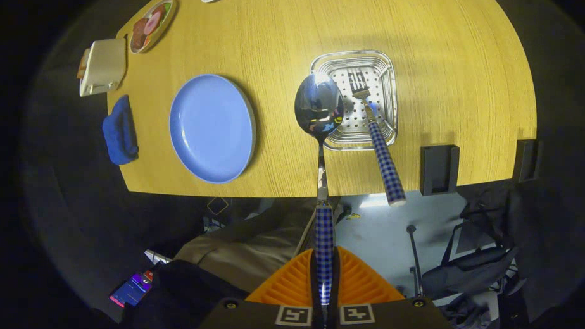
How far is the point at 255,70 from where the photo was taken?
29.7 cm

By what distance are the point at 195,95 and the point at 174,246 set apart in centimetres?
140.8

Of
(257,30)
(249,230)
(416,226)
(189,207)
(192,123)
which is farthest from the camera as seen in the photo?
(189,207)

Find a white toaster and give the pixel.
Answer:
(104, 65)

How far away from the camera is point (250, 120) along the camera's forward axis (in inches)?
11.30

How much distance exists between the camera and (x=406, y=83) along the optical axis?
0.726ft

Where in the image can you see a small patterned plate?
(150,25)

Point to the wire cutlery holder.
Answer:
[382, 69]

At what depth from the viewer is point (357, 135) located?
253 mm

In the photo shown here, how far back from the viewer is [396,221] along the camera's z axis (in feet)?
3.274

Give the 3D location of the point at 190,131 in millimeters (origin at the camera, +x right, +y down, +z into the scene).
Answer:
(-201, -73, 369)

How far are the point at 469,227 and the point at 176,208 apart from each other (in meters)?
1.762

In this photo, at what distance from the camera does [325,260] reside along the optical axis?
0.118 meters

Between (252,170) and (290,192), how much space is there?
0.077 m

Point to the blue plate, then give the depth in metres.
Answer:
(212, 127), 0.353 metres

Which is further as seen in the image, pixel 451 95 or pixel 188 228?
pixel 188 228

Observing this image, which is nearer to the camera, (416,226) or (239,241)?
(239,241)

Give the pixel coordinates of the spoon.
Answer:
(320, 105)

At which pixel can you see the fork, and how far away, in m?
(380, 151), 0.156 m

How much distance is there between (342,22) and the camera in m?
0.225

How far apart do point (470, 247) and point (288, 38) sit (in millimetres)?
1325

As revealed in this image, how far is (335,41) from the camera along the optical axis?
240mm

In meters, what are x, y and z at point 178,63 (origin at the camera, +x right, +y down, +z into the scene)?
(-0.258, -0.246, 0.348)
